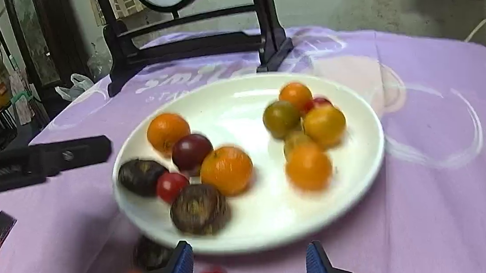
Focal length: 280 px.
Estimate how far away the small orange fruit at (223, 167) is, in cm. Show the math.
Physical size ≈ 4.0 cm
Edge pixels: (206, 157), (249, 182)
Size in pixels = √((249 − 206)² + (182 − 157)²) = 50 px
Depth = focal length × physical size / size in pixels = 280 × 4.0 / 50 = 22.4 cm
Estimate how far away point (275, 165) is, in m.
0.253
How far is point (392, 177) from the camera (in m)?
0.212
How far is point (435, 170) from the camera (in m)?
0.203
